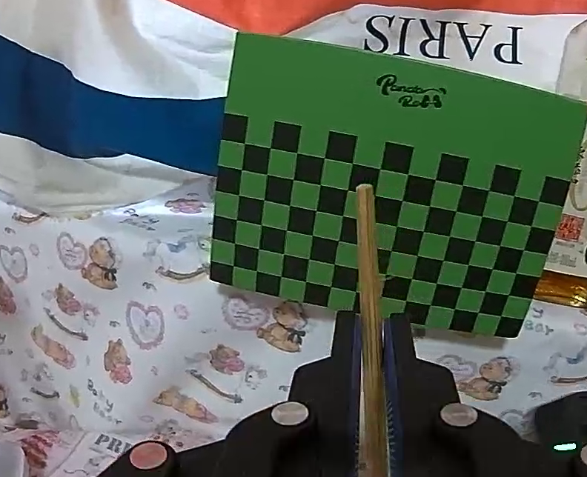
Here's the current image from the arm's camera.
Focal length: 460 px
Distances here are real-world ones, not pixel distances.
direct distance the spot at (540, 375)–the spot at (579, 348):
32 millimetres.
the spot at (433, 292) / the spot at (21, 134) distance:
285 millimetres.
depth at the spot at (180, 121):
298 millimetres.
